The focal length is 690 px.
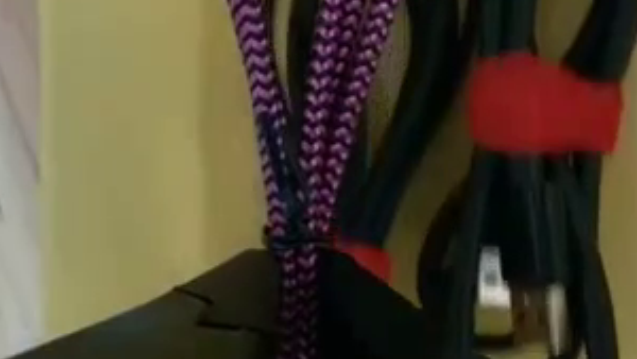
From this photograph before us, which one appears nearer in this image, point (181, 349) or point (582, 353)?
point (181, 349)

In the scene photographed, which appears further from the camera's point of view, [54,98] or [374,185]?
[54,98]

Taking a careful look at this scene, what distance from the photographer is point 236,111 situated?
18.5cm

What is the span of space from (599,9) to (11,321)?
0.578 feet

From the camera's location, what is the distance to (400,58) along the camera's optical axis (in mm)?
171

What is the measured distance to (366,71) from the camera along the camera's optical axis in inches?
3.90

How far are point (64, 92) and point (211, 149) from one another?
0.159 feet

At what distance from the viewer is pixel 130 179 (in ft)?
0.625

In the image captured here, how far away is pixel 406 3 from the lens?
6.59 inches

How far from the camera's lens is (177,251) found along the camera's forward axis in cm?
18.8

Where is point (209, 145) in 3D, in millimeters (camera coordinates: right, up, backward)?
(-30, 9, -186)

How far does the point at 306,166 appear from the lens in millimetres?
100

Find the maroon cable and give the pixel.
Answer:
[342, 11]

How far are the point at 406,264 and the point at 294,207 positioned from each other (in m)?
0.080

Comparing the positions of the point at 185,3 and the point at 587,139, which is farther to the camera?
the point at 185,3

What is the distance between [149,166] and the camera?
18.9 cm

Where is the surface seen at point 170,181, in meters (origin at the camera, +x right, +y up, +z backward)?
(-0.041, -0.001, -0.188)

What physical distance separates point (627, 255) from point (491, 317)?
0.134ft
